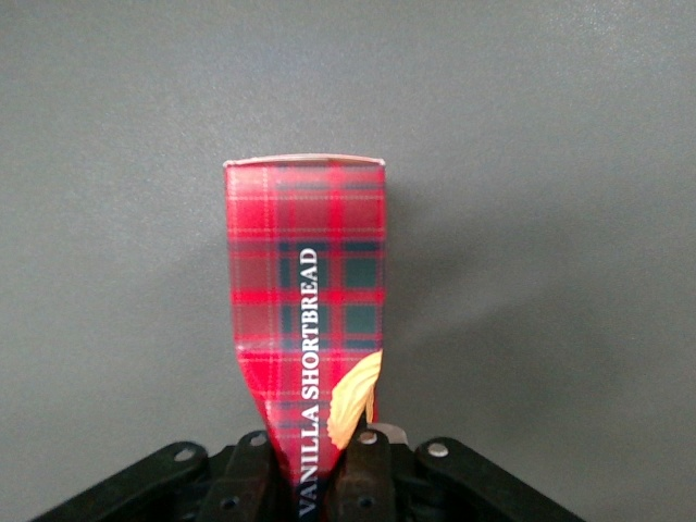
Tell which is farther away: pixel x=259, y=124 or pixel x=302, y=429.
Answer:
Pixel x=259, y=124 is further away.
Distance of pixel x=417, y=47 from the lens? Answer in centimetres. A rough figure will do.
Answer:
Maybe 19 cm.
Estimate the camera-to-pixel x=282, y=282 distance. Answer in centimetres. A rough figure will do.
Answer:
That's 11 cm.
